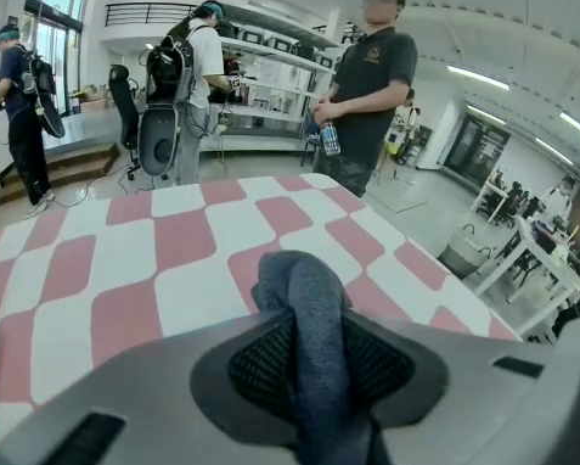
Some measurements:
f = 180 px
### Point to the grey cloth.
(293,281)

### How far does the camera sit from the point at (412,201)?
2.58 m.

